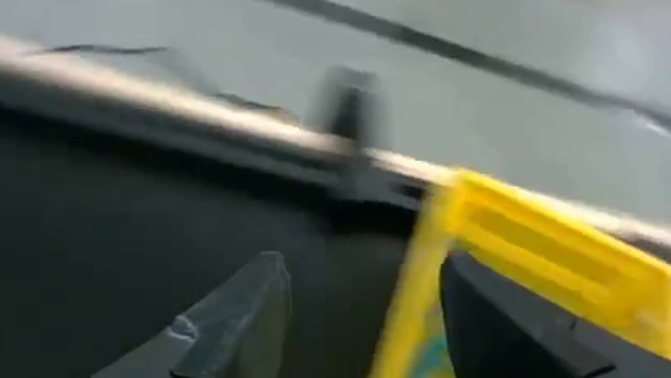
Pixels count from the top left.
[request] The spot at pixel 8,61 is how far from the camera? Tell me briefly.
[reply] Somewhere near 0.245 metres.
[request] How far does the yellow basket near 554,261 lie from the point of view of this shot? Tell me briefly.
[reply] The camera is 0.234 metres from the yellow basket near 554,261.
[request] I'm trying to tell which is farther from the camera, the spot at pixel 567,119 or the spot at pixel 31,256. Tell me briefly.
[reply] Probably the spot at pixel 567,119.
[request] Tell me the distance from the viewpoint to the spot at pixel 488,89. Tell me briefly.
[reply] The camera is 1.410 metres from the spot at pixel 488,89.
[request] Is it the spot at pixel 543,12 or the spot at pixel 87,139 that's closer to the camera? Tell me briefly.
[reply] Pretty sure it's the spot at pixel 87,139.
